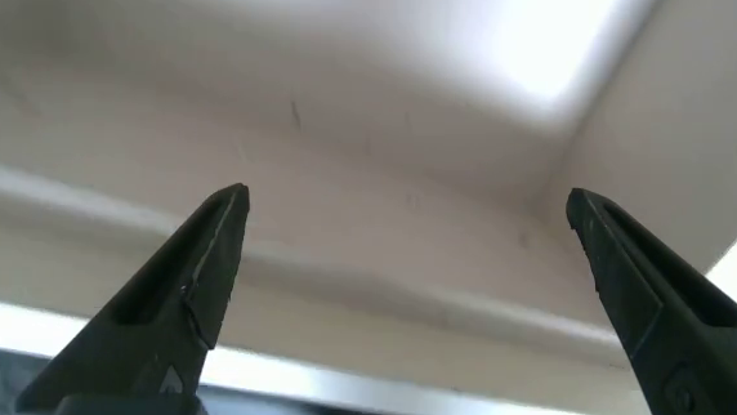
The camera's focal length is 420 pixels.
**Question:** Quick one: depth of pixel x=719, y=62?
**Answer:** Approximately 18.3 centimeters.

**Question:** Which of these is closer to the viewer: pixel x=648, y=208 or pixel x=585, y=388?
**Answer:** It's pixel x=585, y=388.

**Question:** What's the z-distance of pixel x=287, y=123 from the camera?
**Answer:** The depth is 26.8 centimeters.

**Question:** Say how much deeper pixel x=461, y=142 sits than pixel x=575, y=0.
**Answer:** Roughly 4.7 centimeters farther from the camera.

**Question:** For this image, determine the depth of pixel x=254, y=25.
**Answer:** It's about 24.0 centimeters away.

